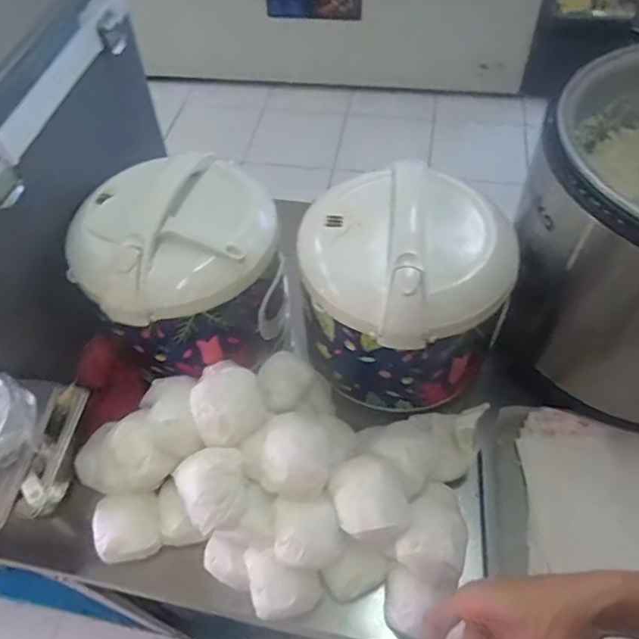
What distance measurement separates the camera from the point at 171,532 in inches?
24.77

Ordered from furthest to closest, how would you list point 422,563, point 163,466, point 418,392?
point 418,392 → point 163,466 → point 422,563

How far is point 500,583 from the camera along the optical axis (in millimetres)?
433

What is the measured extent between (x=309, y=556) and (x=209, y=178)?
1.448ft

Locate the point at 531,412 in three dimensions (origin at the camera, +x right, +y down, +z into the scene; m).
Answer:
(0.275, 0.120, 0.710)

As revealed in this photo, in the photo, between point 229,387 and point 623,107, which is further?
point 623,107

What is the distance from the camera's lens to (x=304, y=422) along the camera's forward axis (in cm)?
58.9

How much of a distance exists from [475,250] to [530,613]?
373mm

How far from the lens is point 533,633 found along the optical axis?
0.409 meters

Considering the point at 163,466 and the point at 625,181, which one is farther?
the point at 625,181

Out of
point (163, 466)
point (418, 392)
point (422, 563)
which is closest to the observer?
point (422, 563)

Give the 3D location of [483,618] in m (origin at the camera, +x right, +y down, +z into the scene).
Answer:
(0.126, 0.230, 0.423)

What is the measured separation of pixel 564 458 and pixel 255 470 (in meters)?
0.382

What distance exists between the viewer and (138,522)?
0.624m

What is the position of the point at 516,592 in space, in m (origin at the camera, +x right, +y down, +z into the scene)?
(0.152, 0.210, 0.423)

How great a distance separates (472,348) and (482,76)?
7.582ft

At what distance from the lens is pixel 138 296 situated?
60.0 cm

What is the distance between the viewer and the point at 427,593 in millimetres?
554

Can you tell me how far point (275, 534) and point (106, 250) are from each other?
36.3 cm

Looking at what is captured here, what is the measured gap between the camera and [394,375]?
25.22 inches

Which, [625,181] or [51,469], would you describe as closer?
[51,469]

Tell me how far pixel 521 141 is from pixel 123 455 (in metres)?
2.390

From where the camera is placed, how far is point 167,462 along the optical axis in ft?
1.991
